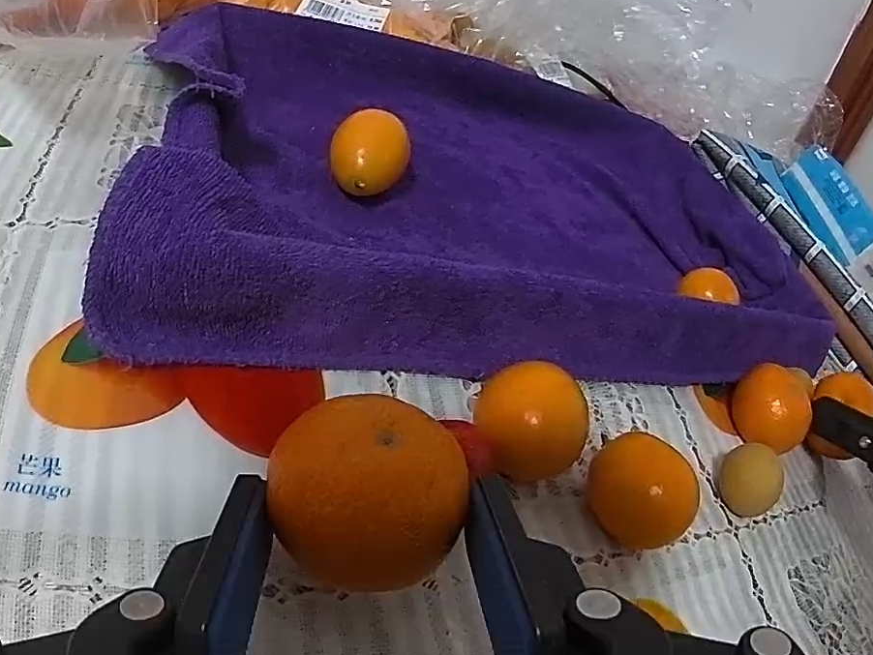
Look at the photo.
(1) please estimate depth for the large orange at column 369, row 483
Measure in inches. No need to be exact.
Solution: 4 in.
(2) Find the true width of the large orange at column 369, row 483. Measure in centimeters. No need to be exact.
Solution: 4 cm.
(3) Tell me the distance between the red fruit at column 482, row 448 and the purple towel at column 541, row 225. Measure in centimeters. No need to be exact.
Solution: 15 cm.
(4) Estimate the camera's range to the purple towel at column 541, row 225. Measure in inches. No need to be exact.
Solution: 11 in.
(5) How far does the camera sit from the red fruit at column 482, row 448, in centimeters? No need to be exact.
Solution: 15 cm.
